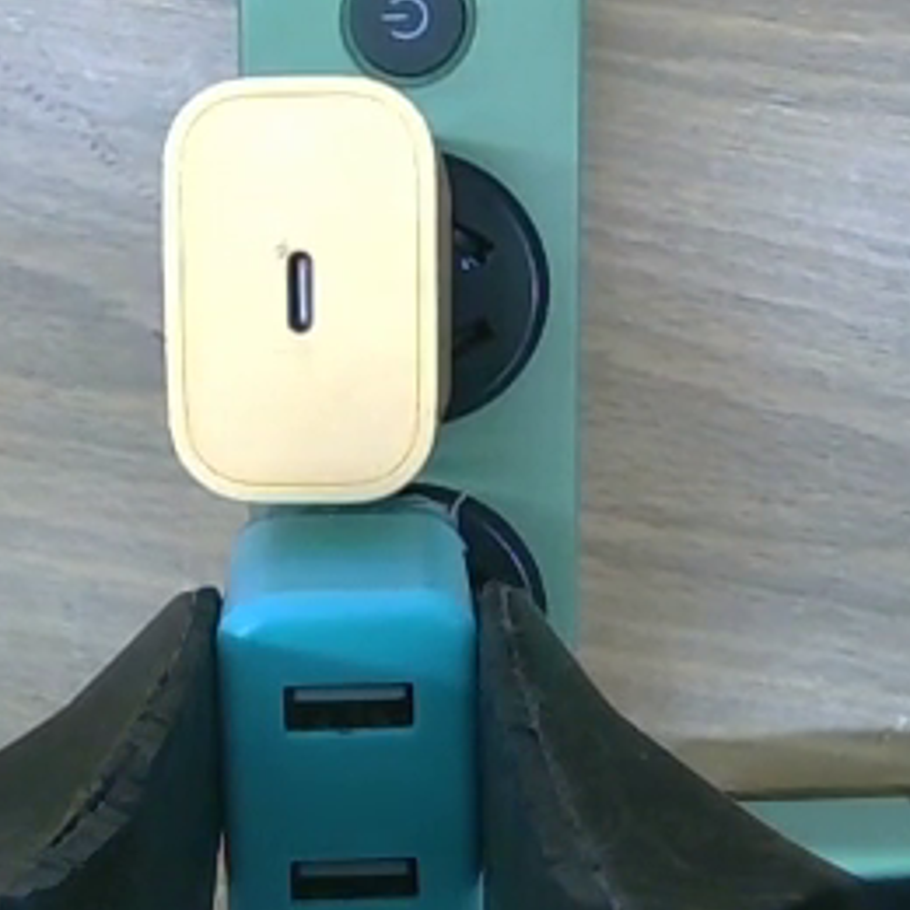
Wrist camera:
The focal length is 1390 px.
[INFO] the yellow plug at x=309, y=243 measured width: 3 centimetres.
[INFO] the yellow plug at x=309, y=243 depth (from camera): 14 centimetres.
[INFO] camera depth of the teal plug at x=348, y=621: 13 centimetres.
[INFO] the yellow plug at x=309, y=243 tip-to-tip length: 4 centimetres.
